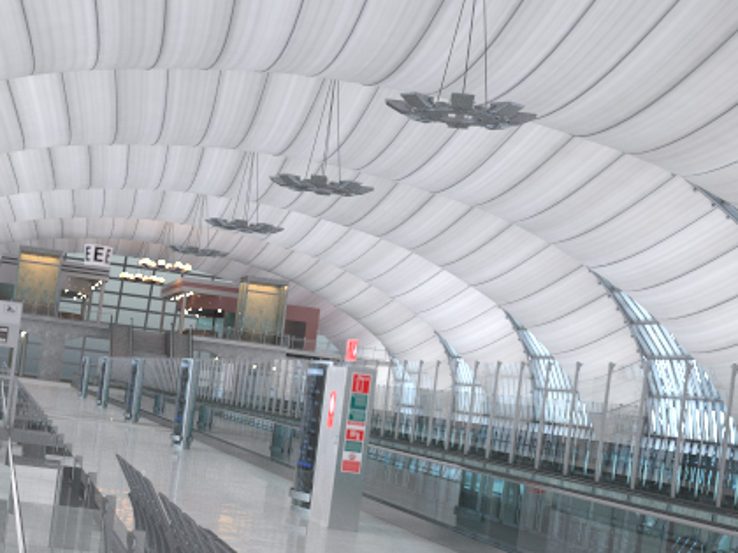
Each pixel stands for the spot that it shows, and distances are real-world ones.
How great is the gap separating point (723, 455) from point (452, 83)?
122 feet

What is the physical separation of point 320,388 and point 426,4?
28406 millimetres

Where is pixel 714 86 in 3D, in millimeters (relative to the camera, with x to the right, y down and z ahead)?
(10261, -5634, 48224)

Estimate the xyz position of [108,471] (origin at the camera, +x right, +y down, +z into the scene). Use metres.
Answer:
(-3.74, 2.79, 22.01)

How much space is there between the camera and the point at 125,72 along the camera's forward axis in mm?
61024

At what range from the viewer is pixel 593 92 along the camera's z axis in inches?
1952

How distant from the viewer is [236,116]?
6474 cm

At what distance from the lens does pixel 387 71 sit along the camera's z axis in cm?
5027

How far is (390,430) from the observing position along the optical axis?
26166 mm

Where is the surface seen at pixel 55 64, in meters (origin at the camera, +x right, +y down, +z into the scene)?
(-9.78, -6.63, 48.33)

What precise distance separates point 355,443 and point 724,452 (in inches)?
175

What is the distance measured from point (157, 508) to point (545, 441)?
441 inches

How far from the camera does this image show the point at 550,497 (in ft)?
46.9

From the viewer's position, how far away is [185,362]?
106 ft

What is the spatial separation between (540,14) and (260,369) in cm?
1409

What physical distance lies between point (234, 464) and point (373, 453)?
808 centimetres

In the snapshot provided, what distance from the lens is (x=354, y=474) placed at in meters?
17.3

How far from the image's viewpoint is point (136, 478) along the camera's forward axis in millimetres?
9124
